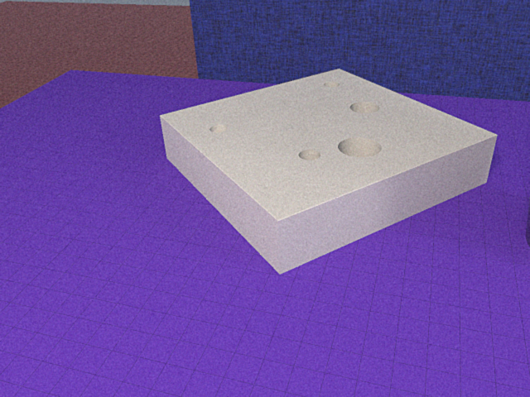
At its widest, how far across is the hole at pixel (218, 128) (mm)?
12
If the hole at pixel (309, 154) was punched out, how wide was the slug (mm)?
13
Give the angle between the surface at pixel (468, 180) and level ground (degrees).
90
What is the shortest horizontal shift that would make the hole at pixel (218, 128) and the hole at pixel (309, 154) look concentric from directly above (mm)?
72
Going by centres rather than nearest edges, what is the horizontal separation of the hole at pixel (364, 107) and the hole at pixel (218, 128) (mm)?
106
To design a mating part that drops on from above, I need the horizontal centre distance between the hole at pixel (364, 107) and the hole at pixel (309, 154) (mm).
82
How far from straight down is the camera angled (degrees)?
57
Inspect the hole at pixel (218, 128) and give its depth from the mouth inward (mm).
4
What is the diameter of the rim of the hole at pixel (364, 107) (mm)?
21
